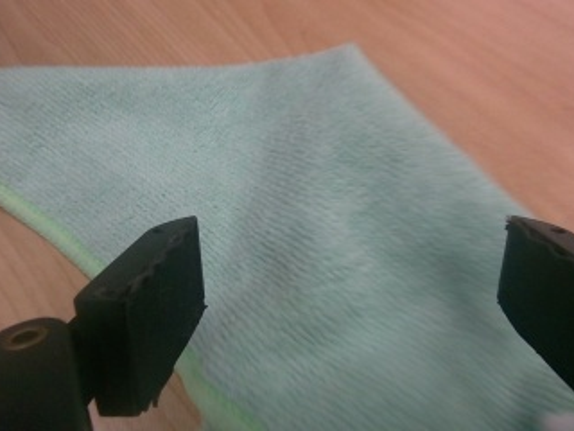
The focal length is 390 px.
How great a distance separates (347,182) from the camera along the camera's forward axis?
0.487 feet

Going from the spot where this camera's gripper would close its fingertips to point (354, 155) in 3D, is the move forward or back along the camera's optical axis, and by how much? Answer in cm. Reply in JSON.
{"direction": "forward", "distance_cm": 4.1}

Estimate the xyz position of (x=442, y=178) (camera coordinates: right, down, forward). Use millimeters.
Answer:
(57, -13, 139)

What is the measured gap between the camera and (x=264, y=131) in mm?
163

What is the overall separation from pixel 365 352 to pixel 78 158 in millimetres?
134

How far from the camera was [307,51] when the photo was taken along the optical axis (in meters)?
0.184

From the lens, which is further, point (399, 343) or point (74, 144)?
point (74, 144)

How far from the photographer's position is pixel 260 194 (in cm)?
14.9

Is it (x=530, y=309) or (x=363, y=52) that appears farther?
(x=363, y=52)

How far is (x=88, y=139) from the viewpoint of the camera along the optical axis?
0.167 meters

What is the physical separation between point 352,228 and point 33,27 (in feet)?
0.622

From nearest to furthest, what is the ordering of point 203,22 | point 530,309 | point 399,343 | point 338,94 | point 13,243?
1. point 530,309
2. point 399,343
3. point 13,243
4. point 338,94
5. point 203,22

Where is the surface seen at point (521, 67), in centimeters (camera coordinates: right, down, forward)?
(10.8, -6.8, 17.1)

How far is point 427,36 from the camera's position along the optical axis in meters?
0.183

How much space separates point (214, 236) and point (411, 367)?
0.261 feet

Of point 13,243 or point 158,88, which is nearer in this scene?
point 13,243

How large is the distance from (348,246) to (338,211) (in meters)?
0.015

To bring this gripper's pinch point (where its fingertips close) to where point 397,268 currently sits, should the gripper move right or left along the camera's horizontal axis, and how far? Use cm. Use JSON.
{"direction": "right", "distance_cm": 2.1}

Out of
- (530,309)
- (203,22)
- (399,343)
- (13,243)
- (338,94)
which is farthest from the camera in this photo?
(203,22)

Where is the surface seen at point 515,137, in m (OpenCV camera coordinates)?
(0.094, -0.032, 0.153)

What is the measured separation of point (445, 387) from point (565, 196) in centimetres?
8.7

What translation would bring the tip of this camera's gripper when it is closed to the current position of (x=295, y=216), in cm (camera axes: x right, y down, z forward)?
(-1.4, -0.8, 3.3)

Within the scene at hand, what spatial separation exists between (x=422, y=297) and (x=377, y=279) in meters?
0.016

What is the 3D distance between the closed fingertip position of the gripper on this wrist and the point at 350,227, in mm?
30

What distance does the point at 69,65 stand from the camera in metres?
0.188

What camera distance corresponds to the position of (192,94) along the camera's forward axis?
17.5cm

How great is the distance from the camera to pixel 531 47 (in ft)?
0.579
